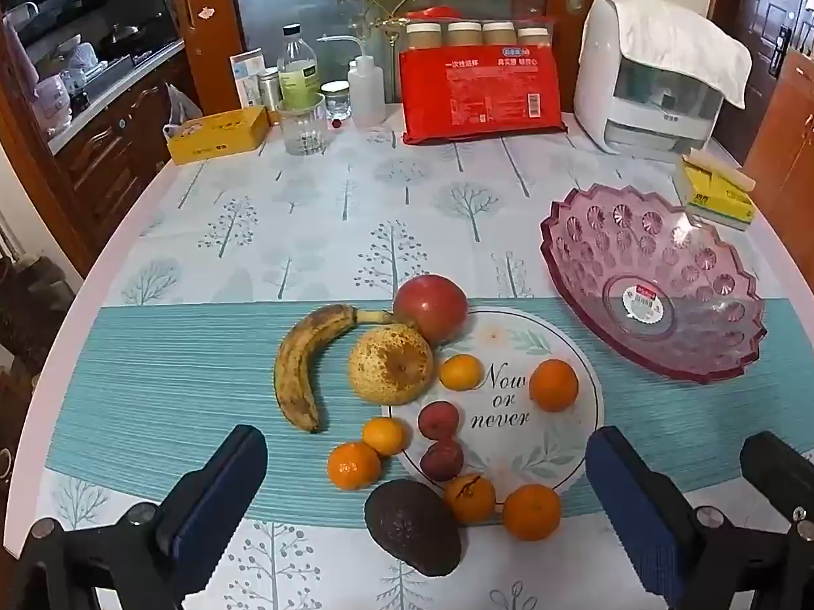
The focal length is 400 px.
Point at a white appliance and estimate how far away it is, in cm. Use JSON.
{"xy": [654, 78], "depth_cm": 49.3}
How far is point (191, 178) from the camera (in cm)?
59.0
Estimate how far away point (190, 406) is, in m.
0.346
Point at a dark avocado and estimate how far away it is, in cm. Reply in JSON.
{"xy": [414, 527], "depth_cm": 24.0}
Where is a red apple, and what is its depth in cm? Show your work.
Location: (431, 307)
Opposite edges: (403, 284), (462, 328)
Size in the image = sqrt((462 - 403)**2 + (328 - 284)**2) = 74 px
True size ~ 6.5 cm
Depth = focal length * true size / size in the image = 400 * 6.5 / 74 = 35.1 cm
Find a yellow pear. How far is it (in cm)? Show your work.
Location: (391, 364)
Opposite edges: (348, 373), (434, 357)
Size in the image = sqrt((434 - 348)**2 + (373 - 357)**2) = 87 px
True size ~ 7.2 cm
Depth = focal length * true size / size in the image = 400 * 7.2 / 87 = 33.1 cm
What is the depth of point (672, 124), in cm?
53.9
